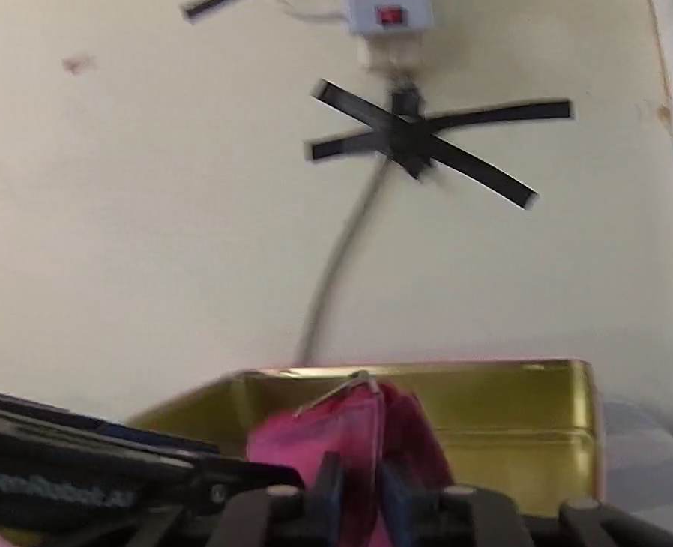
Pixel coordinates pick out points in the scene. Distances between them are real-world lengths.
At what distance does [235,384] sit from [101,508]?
380 mm

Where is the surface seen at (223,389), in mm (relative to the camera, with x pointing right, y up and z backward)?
(-98, -98, -464)

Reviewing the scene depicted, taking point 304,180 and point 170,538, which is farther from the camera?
point 304,180

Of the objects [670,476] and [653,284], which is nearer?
[670,476]

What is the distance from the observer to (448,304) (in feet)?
1.560

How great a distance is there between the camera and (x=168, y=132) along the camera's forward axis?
1.603 feet

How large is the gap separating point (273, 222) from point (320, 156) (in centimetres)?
7.1

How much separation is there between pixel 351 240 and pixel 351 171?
0.196 feet

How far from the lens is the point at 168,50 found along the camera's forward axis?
1.568 feet

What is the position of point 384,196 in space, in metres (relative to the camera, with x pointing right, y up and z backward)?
(0.040, 0.066, -0.472)

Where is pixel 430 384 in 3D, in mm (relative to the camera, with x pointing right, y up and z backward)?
(72, -84, -416)

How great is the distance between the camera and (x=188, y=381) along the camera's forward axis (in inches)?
20.40

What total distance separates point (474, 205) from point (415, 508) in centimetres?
39.3

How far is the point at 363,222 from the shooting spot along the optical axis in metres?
0.477

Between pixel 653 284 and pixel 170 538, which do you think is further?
pixel 653 284

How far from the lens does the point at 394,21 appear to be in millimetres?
391

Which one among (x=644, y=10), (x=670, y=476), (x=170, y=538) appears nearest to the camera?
(x=170, y=538)

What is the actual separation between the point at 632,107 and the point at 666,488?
1.071 feet

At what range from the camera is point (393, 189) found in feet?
1.541

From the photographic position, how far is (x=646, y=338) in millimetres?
453

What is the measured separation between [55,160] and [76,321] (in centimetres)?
16.6

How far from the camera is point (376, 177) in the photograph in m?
0.470

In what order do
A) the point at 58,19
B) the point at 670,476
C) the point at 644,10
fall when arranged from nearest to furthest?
1. the point at 670,476
2. the point at 644,10
3. the point at 58,19
